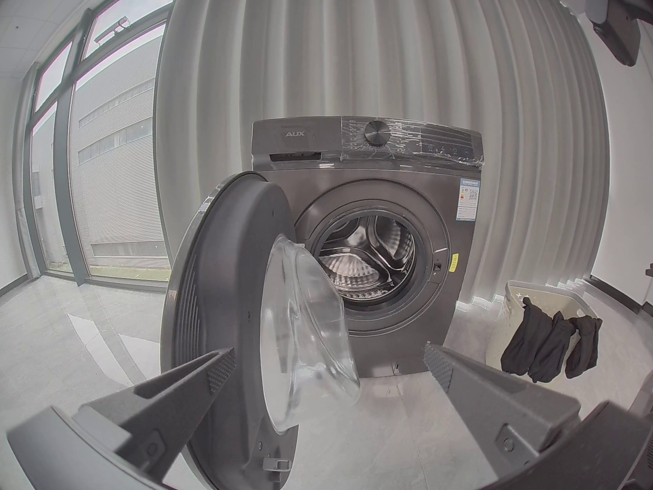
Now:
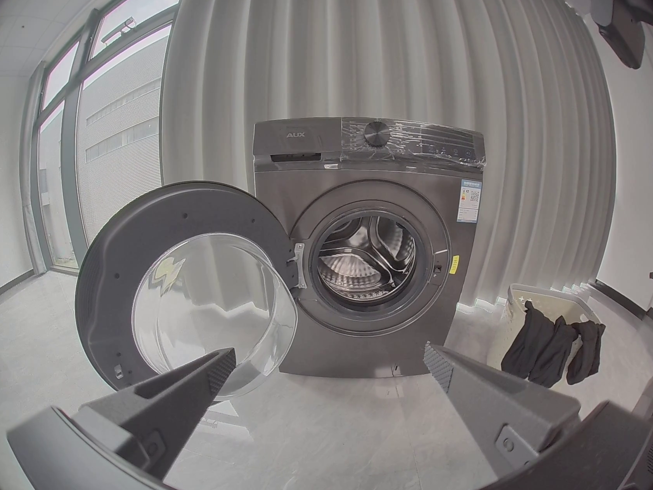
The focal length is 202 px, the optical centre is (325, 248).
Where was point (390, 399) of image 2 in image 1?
[392, 398]
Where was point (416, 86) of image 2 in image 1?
[412, 85]
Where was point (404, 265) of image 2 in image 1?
[402, 264]
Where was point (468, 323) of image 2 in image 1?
[465, 320]
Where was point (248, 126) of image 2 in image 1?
[244, 126]
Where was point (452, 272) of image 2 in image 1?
[451, 270]
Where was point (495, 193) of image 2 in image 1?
[491, 191]
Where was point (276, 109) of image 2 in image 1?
[272, 108]
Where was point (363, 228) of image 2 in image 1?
[361, 227]
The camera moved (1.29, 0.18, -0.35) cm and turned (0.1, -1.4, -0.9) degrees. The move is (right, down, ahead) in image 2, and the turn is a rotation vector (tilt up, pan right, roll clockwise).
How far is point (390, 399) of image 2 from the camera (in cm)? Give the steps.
Same point in image 1: (392, 398)
Lens distortion: too large to triangulate
Depth ≈ 57.6 cm
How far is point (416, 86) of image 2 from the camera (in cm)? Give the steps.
Same point in image 1: (412, 85)
Lens distortion: too large to triangulate
Depth ≈ 70.6 cm
